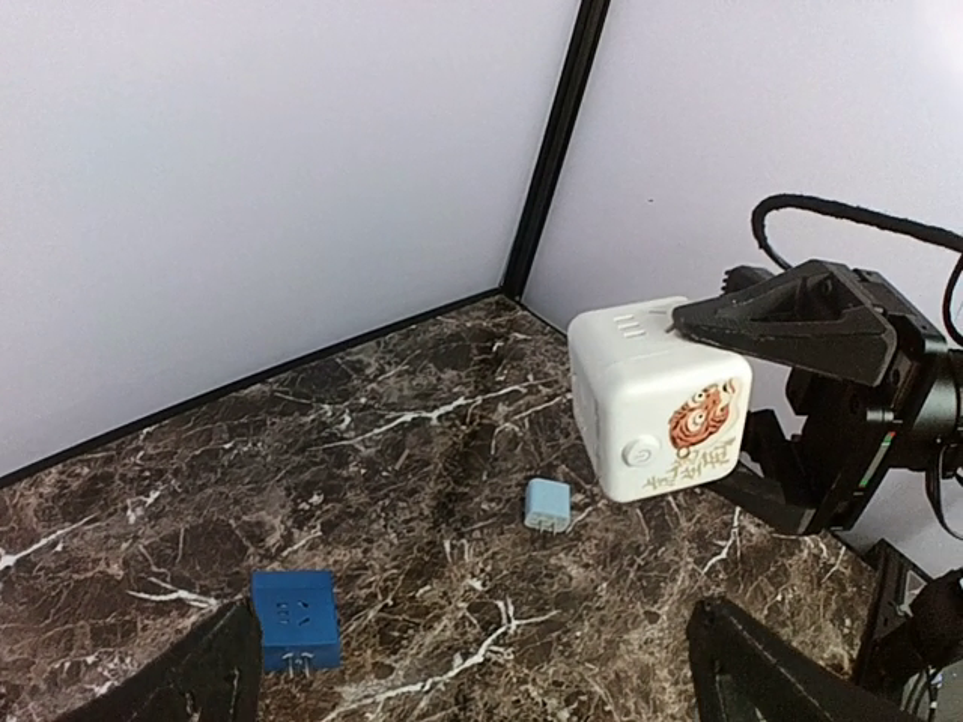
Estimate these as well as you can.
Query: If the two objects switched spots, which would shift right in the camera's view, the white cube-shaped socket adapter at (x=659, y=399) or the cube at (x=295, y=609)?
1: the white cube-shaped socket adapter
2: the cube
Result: 2: the cube
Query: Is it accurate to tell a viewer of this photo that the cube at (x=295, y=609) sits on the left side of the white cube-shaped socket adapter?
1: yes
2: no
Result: 1: yes
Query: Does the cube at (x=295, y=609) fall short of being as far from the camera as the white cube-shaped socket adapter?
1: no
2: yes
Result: 1: no
